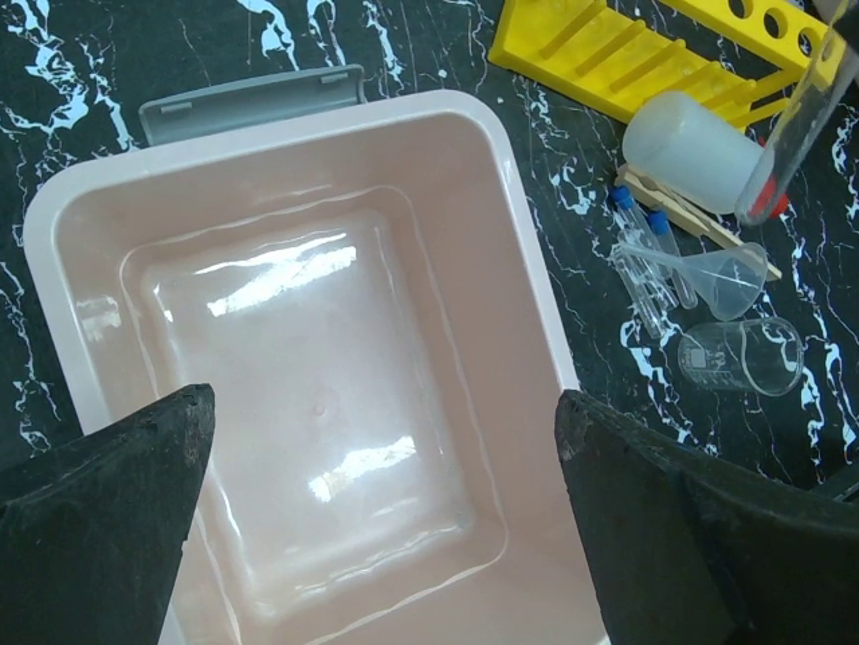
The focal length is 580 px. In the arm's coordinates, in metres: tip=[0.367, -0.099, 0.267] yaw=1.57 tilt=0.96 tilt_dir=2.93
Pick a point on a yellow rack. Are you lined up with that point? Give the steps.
Yellow rack: pixel (588, 50)
Spot straight below the gripper: (276, 373)
Gap right in the picture ≈ 0.226 m
Gap up in the picture ≈ 0.244 m
Picture right, in the arm's axes = (cos(yaw), sin(yaw)) = (cos(1.57), sin(1.57)) = (0.001, 1.000)
Picture up, in the arm's axes = (-sin(yaw), cos(yaw)) = (-1.000, 0.001)
Move = gap right · picture right + gap up · picture up = 0.226 · (0.001, 1.000) + 0.244 · (-1.000, 0.001) = (-0.244, 0.226) m
New position = tip + move = (0.367, -0.099) + (-0.244, 0.226) = (0.123, 0.127) m
Length of the move = √((-0.244)² + 0.226²) = 0.333 m
Lined up (within 0.02 m)? 0.333 ≥ 0.02, so no
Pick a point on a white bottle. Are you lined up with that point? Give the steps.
White bottle: pixel (683, 147)
Spot straight below the gripper: (276, 373)
Gap right in the picture ≈ 0.278 m
Gap up in the picture ≈ 0.162 m
Picture right, in the arm's axes = (cos(yaw), sin(yaw)) = (cos(1.57), sin(1.57)) = (0.001, 1.000)
Picture up, in the arm's axes = (-sin(yaw), cos(yaw)) = (-1.000, 0.001)
Move = gap right · picture right + gap up · picture up = 0.278 · (0.001, 1.000) + 0.162 · (-1.000, 0.001) = (-0.162, 0.278) m
New position = tip + move = (0.367, -0.099) + (-0.162, 0.278) = (0.205, 0.179) m
Length of the move = √((-0.162)² + 0.278²) = 0.322 m
Lined up (within 0.02 m)? 0.322 ≥ 0.02, so no
